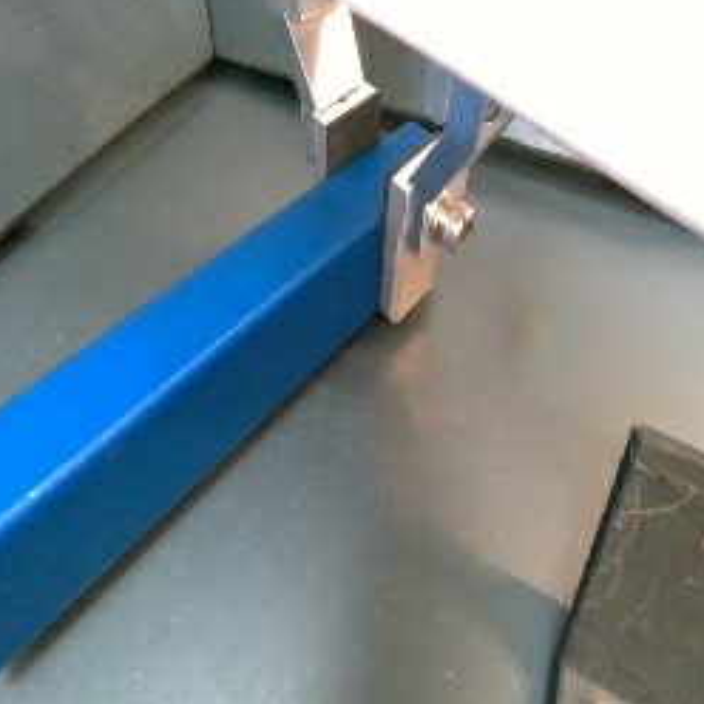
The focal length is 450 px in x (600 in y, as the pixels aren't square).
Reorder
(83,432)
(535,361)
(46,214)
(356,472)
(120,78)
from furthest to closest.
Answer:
(120,78) → (46,214) → (535,361) → (356,472) → (83,432)

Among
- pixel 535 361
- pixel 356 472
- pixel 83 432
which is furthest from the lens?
pixel 535 361

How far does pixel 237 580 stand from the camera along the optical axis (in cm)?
10.8

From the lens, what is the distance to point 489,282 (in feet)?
0.537

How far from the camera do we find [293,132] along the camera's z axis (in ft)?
0.702

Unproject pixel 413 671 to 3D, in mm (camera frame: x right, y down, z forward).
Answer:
(14, 54, 99)

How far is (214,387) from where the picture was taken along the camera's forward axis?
112 millimetres

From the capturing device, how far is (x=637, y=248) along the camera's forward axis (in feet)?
0.574

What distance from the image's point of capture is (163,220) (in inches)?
7.01

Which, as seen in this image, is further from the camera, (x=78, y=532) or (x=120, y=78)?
(x=120, y=78)

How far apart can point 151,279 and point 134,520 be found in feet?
0.244

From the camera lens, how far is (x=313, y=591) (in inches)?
4.21

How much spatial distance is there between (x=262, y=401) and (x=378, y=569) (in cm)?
4.8

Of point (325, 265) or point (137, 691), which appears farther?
point (325, 265)

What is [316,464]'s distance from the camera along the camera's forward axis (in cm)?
12.5

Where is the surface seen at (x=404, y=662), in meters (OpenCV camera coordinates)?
(0.012, 0.053, 0.100)

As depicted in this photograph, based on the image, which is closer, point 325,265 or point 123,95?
point 325,265

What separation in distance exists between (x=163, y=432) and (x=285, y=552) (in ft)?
0.122

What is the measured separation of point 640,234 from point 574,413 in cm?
8.2

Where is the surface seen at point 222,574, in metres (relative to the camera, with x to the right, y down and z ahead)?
(-0.032, 0.041, 0.108)

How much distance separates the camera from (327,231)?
0.425 feet

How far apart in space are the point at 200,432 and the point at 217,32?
0.195m

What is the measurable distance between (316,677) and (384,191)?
96 mm
